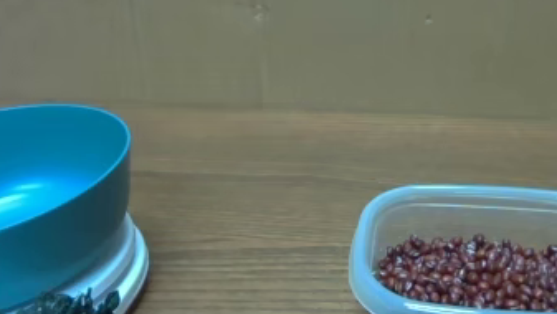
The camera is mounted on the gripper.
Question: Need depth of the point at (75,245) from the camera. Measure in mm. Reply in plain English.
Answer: Along the camera's viewing axis, the point at (75,245) is 318 millimeters out.

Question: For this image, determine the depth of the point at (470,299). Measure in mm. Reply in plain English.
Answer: In camera coordinates, the point at (470,299) has a depth of 284 millimeters.

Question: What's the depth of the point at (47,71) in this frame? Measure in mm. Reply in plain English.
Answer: The point at (47,71) has a depth from the camera of 710 millimeters.

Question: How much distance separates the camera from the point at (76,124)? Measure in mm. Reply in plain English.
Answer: The depth of the point at (76,124) is 415 millimeters.

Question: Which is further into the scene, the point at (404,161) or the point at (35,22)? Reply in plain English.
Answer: Of the pair the point at (404,161) and the point at (35,22), the one farther out is the point at (35,22).

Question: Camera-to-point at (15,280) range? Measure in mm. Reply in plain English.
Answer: The point at (15,280) sits 303 millimeters from the camera.

